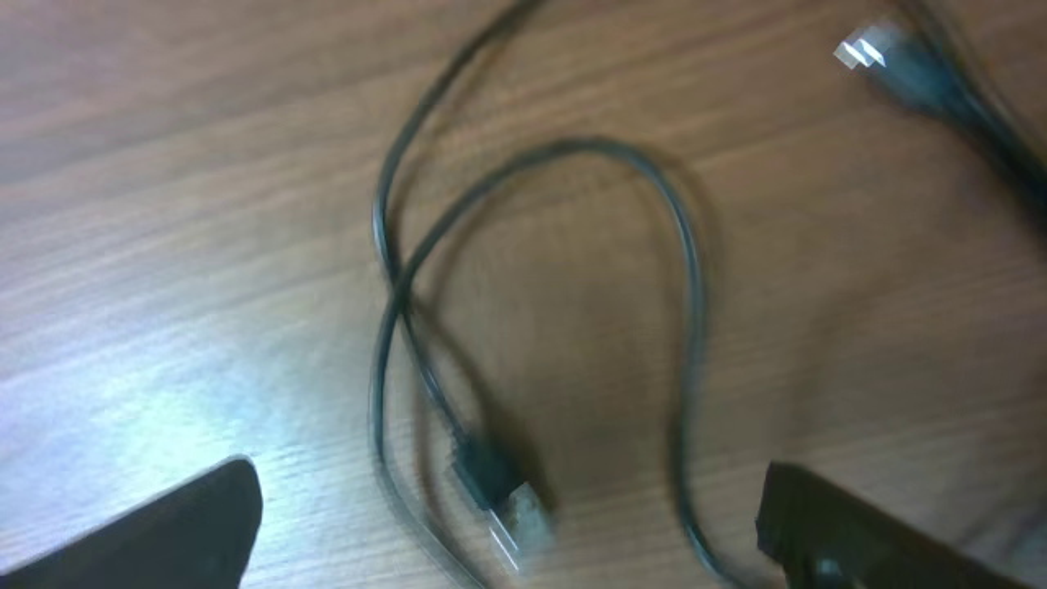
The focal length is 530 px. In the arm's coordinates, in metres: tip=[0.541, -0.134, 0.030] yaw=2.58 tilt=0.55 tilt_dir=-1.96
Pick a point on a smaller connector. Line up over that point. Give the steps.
Smaller connector: at (499, 490)
Spot straight below the gripper: (533, 452)
Offset right in the picture ≈ -0.008 m
Offset up in the picture ≈ -0.008 m
Picture right, in the arm's axes = (cos(yaw), sin(yaw)) = (cos(2.58), sin(2.58)) = (-0.846, 0.533)
Picture up, in the arm's axes = (-sin(yaw), cos(yaw)) = (-0.533, -0.846)
Move = offset right × picture right + offset up × picture up = -0.008 × (-0.846, 0.533) + (-0.008) × (-0.533, -0.846) = (0.011, 0.003) m
New position = tip + move = (0.541, -0.134) + (0.011, 0.003) = (0.552, -0.131) m
Distance to move = √(0.011² + 0.003²) = 0.011 m
Lined up to begin with (within 0.02 m)? 0.011 < 0.02, so yes
